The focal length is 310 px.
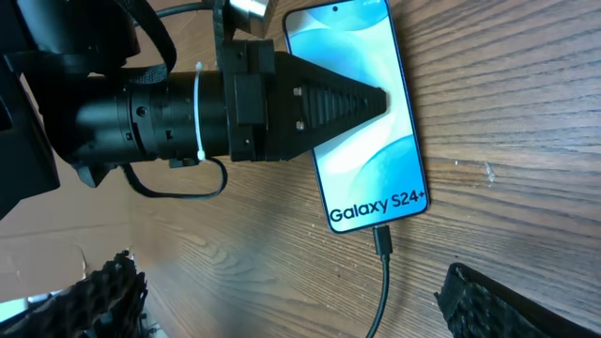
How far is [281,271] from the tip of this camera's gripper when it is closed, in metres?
0.28

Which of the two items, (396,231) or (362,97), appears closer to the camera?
(362,97)

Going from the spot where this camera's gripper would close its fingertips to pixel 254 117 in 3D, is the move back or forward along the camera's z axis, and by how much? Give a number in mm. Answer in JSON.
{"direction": "forward", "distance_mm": 69}

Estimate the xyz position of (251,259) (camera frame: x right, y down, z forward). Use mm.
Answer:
(-61, 121, 401)

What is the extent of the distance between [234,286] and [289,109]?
339 mm

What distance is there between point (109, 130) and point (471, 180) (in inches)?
9.02

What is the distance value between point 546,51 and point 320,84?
12.8 centimetres

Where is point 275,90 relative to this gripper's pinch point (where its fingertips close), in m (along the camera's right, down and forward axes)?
(-0.013, -0.080, 0.084)

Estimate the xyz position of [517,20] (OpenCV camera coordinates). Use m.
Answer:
(0.131, -0.088, 0.179)

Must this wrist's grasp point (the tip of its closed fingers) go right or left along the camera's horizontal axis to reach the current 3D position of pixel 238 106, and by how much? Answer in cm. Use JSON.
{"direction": "left", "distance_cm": 3.1}

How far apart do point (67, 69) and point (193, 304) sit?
0.49 meters

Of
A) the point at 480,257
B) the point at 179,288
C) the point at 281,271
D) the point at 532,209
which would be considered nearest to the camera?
the point at 532,209

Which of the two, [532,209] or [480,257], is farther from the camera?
[480,257]

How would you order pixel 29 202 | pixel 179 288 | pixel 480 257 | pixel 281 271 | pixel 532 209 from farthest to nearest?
pixel 29 202, pixel 179 288, pixel 281 271, pixel 480 257, pixel 532 209

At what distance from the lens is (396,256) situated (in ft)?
0.80

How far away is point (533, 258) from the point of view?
7.01 inches

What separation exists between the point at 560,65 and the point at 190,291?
59.4cm

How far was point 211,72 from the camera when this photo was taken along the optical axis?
188 mm

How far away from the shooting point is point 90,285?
0.07 metres

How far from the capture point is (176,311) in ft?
2.02

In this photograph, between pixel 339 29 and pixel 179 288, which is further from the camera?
pixel 179 288

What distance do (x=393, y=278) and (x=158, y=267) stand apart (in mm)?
606

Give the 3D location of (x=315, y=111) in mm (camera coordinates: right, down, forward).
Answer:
(11, -35, 190)

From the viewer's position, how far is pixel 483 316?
7.8 centimetres

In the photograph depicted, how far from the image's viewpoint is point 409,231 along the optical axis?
0.24m

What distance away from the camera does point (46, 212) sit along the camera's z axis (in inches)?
28.90

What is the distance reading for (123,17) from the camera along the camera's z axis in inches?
6.60
